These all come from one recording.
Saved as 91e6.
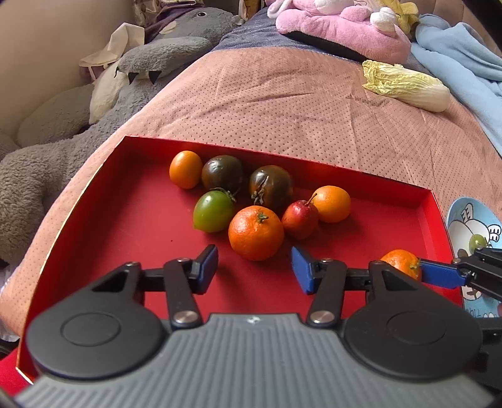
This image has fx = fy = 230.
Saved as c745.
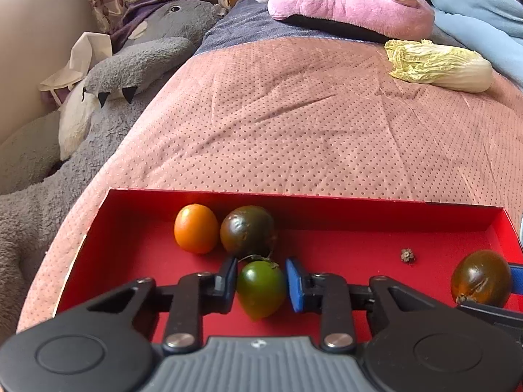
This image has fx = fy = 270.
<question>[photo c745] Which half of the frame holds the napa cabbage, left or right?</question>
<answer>Right</answer>
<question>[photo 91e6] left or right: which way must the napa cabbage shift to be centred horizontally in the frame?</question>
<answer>Left</answer>
